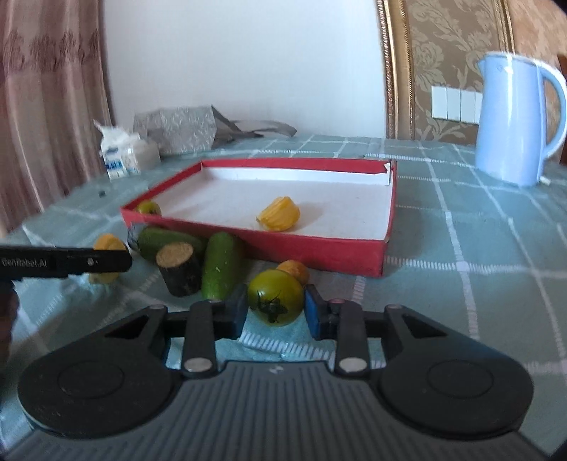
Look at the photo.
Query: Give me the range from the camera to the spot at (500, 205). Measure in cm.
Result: I'd say 26.1 cm.
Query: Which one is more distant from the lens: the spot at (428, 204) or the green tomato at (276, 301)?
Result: That would be the spot at (428, 204).
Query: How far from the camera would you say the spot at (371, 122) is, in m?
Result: Looks like 0.735 m.
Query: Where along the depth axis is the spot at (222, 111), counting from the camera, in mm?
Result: About 894 mm.
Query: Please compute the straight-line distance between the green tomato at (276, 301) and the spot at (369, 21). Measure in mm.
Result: roughly 833 mm
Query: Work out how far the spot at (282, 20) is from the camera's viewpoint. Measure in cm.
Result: Close to 65.7 cm.
